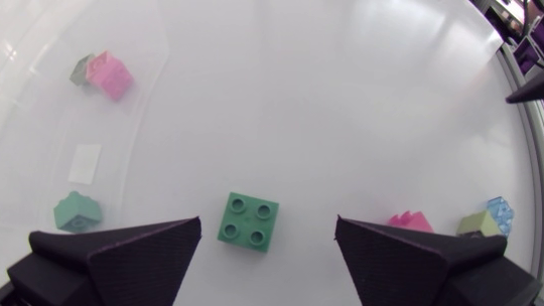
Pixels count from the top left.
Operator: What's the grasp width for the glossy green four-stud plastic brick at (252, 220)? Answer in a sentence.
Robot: The breadth of the glossy green four-stud plastic brick at (252, 220) is about 3.1 cm.
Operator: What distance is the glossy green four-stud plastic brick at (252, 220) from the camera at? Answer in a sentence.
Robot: The scene depth at the glossy green four-stud plastic brick at (252, 220) is 13.3 cm.
